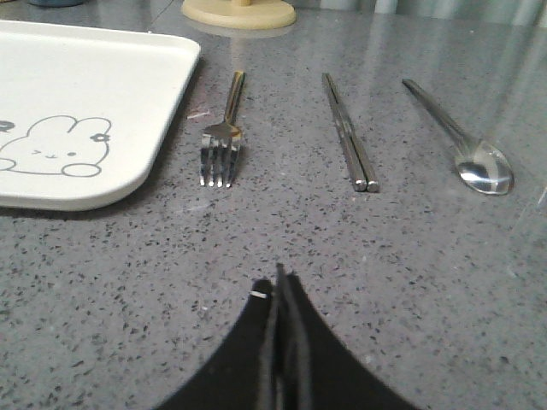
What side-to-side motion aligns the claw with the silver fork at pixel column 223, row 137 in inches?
left 1.3
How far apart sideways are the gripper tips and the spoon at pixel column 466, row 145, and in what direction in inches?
right 5.2
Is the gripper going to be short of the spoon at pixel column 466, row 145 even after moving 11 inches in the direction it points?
no
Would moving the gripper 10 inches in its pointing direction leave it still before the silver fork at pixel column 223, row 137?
no
